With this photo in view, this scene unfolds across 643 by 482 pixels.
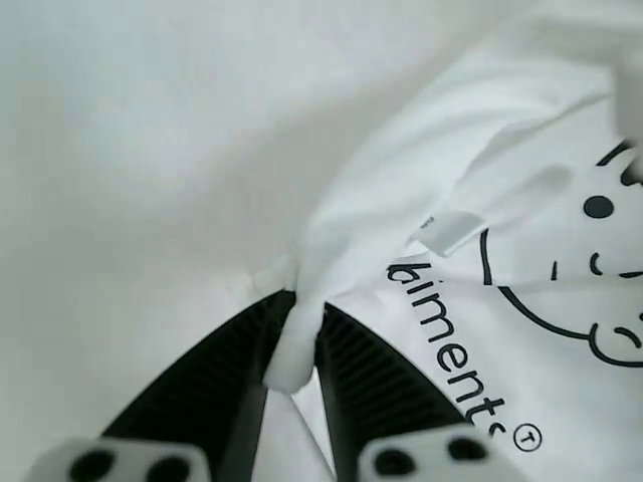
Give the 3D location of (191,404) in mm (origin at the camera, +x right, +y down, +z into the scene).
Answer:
(-25, 32, 89)

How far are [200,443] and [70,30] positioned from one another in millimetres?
205

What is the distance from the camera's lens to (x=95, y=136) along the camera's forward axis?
0.21 metres

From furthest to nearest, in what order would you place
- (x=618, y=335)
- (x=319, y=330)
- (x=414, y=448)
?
1. (x=618, y=335)
2. (x=319, y=330)
3. (x=414, y=448)

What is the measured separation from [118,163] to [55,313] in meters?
0.09

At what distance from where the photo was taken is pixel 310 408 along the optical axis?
0.717 ft

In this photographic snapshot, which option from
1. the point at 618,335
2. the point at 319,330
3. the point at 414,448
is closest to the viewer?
the point at 414,448

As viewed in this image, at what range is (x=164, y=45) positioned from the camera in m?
0.20

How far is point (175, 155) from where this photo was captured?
0.684ft

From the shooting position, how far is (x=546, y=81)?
17.2 cm

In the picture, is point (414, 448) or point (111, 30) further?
point (111, 30)

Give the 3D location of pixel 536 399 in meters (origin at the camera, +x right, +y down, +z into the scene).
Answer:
(0.090, 0.066, 0.192)

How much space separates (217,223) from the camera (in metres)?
0.21

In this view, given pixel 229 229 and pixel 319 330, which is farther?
pixel 229 229

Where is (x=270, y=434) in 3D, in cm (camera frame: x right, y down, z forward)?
(-2.5, 9.5, 22.5)

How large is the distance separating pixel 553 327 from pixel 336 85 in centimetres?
13.5

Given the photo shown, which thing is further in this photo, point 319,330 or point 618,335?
point 618,335

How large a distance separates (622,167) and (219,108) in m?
0.17

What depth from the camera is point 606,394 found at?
0.19 meters

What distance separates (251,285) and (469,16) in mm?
146

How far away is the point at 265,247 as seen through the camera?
208 millimetres

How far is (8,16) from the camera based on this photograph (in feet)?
0.69

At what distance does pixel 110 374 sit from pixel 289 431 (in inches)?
3.83
